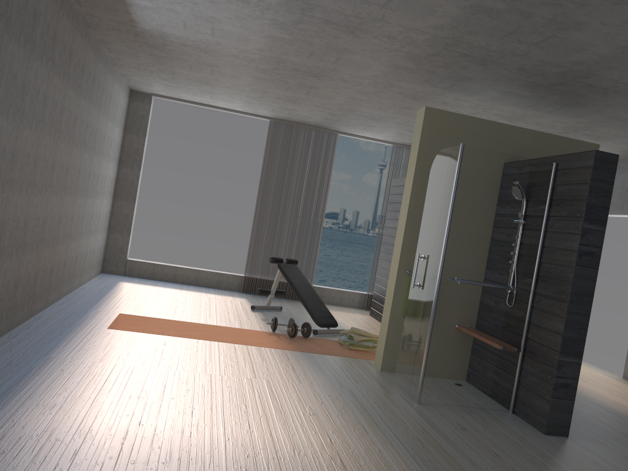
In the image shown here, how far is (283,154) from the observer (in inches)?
335

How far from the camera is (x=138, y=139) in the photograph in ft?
26.8

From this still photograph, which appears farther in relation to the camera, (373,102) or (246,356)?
(373,102)

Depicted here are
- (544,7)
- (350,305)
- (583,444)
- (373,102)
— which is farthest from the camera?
(350,305)

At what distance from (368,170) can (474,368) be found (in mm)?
34675

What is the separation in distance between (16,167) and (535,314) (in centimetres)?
412

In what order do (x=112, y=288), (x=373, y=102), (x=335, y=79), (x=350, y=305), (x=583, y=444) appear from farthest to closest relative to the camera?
(x=350, y=305)
(x=112, y=288)
(x=373, y=102)
(x=335, y=79)
(x=583, y=444)

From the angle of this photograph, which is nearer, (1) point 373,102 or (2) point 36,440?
(2) point 36,440

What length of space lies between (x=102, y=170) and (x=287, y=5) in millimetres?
4079

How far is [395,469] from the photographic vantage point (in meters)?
3.01

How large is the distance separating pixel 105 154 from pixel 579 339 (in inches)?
229

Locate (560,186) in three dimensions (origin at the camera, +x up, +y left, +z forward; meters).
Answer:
(0.39, -1.96, 4.33)

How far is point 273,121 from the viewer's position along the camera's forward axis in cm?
845

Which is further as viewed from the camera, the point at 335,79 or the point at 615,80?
the point at 335,79

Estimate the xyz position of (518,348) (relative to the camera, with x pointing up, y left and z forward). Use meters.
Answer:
(-0.92, -1.66, 4.43)

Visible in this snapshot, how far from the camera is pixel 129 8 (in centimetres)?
450

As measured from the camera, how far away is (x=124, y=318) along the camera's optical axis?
5.49m

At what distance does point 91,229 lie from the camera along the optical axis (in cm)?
692

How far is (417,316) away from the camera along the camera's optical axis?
4.54 metres

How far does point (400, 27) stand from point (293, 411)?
2.80 meters

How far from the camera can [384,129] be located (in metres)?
7.80

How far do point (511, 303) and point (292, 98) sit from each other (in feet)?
12.5

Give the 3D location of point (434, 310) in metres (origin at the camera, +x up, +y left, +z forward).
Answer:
(-0.58, -0.95, 4.27)
